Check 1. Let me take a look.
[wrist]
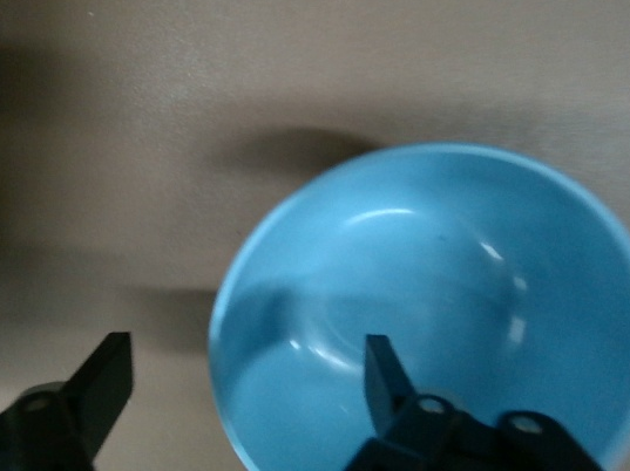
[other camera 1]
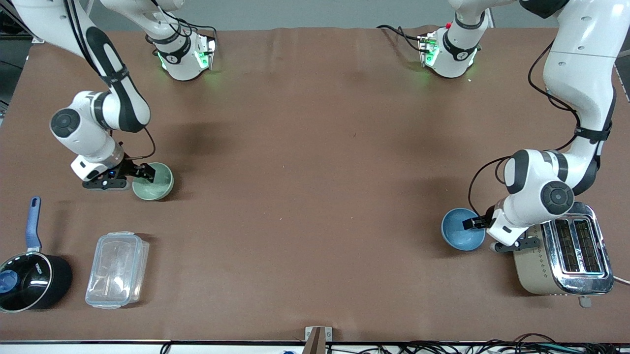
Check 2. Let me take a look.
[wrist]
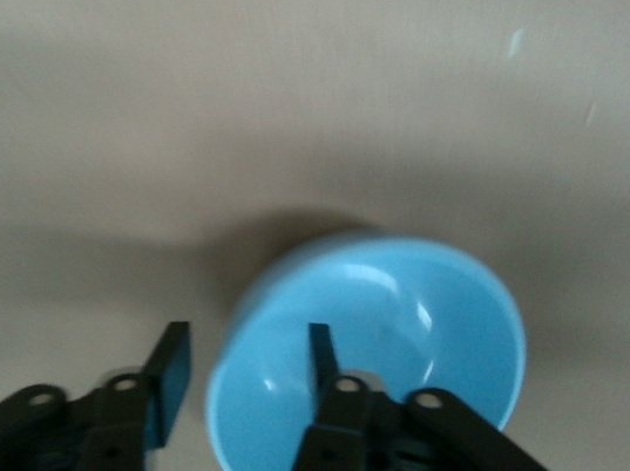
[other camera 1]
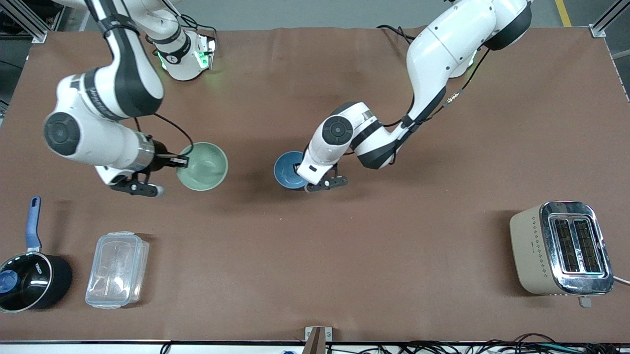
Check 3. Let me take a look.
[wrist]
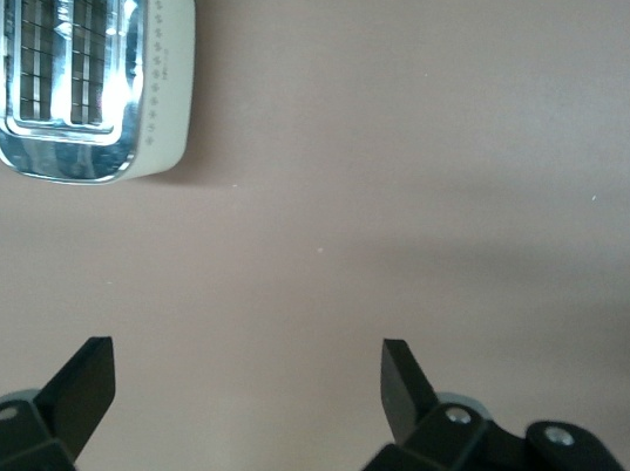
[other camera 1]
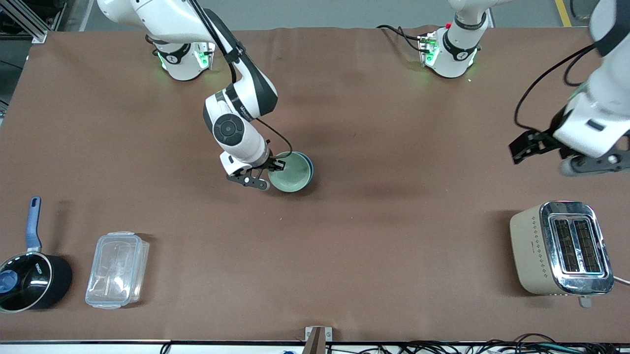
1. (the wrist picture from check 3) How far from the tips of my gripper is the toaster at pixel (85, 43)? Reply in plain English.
16 inches from the fingertips.
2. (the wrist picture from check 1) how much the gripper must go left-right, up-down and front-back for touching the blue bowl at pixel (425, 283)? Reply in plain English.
3 inches to the right, 1 inch up and 1 inch forward, relative to the hand.
